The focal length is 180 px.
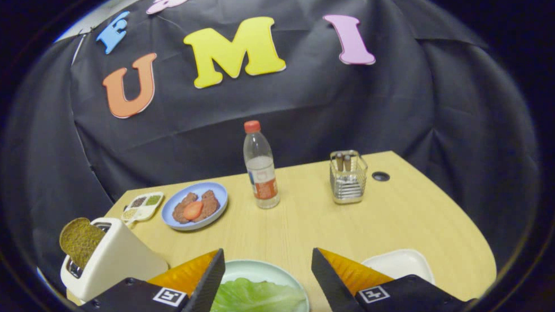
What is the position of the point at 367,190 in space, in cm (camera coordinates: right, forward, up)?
(24.6, 44.3, -10.0)

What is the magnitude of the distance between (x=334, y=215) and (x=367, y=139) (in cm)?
52.7

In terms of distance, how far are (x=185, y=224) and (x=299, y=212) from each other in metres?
0.292

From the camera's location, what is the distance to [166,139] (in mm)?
663

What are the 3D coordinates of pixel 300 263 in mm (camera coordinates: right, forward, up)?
(43, 264, -214)

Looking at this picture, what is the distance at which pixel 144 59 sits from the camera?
0.522 metres

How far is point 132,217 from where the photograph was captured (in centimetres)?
40.7

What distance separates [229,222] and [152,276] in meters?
0.244

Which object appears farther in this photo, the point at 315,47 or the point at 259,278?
the point at 315,47

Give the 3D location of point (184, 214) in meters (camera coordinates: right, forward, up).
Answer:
(-0.247, 0.412, -0.173)

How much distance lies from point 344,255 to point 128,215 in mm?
638

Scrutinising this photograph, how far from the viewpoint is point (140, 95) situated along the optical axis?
580mm

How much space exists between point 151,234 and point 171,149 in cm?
43.7

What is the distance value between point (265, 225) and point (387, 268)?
280mm

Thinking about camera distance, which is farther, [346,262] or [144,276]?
[144,276]

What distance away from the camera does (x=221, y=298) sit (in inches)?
6.95

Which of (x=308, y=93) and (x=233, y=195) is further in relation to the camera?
(x=308, y=93)

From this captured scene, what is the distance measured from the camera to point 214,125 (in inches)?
26.67

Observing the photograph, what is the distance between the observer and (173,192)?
22.30 inches

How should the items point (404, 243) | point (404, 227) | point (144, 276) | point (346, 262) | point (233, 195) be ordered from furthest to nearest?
point (233, 195) → point (404, 227) → point (404, 243) → point (144, 276) → point (346, 262)

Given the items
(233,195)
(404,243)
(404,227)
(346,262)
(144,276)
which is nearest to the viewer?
(346,262)

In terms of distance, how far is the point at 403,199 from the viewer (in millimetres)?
371

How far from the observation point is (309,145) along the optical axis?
742 millimetres
